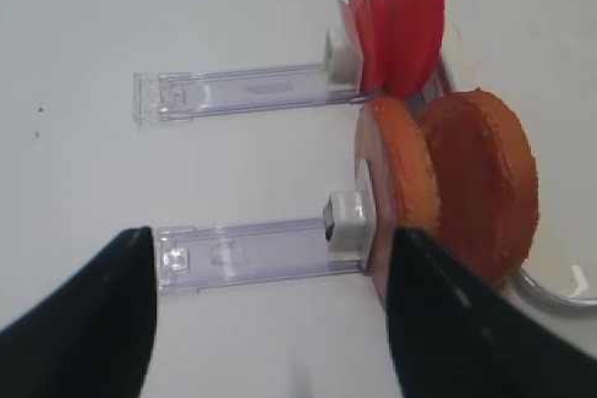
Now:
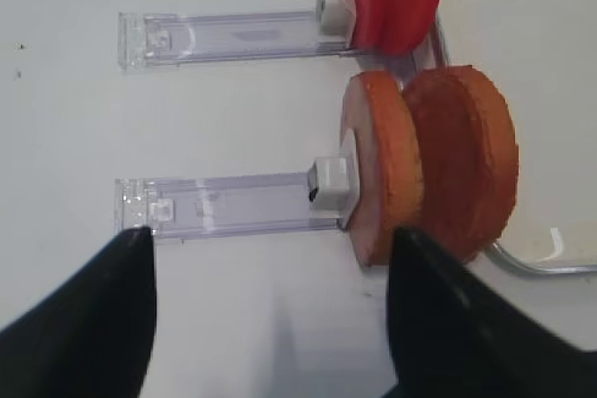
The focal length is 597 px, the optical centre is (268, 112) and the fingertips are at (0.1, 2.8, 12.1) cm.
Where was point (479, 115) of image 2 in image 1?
[491, 129]
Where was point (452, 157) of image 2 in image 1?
[468, 178]
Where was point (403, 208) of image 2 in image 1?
[420, 224]
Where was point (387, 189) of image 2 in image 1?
[402, 204]
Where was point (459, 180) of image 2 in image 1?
[478, 200]
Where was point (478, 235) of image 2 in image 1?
[503, 254]
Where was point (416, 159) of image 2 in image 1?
[430, 173]
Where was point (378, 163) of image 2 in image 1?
[391, 180]
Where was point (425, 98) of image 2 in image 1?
[436, 125]
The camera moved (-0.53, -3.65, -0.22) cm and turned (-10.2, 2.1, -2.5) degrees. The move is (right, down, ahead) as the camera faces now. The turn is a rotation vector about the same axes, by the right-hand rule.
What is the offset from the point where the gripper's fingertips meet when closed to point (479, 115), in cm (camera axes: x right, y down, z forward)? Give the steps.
In image 1: (491, 129)
Lens distortion: small
Corrected for the turn = (491, 129) rotated by (10.2, -2.1, 2.5) degrees = (470, 32)
Shift in y = 32 - 115 = -83 px
Pixels from centre = 32 - 112 = -80 px
Depth = (focal length * move down - pixels from centre * move ahead) / shift = (597 * (-3.65) - (-80) * (-0.22)) / (-83) = (-2179.05 - 17.6) / (-83) = -2196.65 / (-83) = 26.5 cm
Right of the camera = (x - centre x) * depth / focal length = (479 - 268) * 26.5 / 597 = 9.4 cm
Down from the camera = (y - centre y) * depth / focal length = (115 - 112) * 26.5 / 597 = 0.1 cm
From the fingertips = (right, down, depth) - fingertips = (9.4, 0.1, 26.5) - (0.1, 2.8, 12.1) = (9.3, -2.7, 14.4) cm
Is that point where the fingertips would close? no
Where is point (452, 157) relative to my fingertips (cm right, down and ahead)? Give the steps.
In image 1: (468, 178)
Lens distortion: small
Corrected for the turn = (468, 178) rotated by (10.2, -2.1, 2.5) degrees = (442, 79)
Shift in y = 79 - 157 = -78 px
Pixels from centre = 79 - 112 = -33 px
Depth = (focal length * move down - pixels from centre * move ahead) / shift = (597 * (-3.65) - (-33) * (-0.22)) / (-78) = (-2179.05 - 7.26) / (-78) = -2186.31 / (-78) = 28.0 cm
Right of the camera = (x - centre x) * depth / focal length = (452 - 268) * 28.0 / 597 = 8.6 cm
Down from the camera = (y - centre y) * depth / focal length = (157 - 112) * 28.0 / 597 = 2.1 cm
From the fingertips = (right, down, depth) - fingertips = (8.6, 2.1, 28.0) - (0.1, 2.8, 12.1) = (8.5, -0.7, 15.9) cm
Is that point where the fingertips would close? no
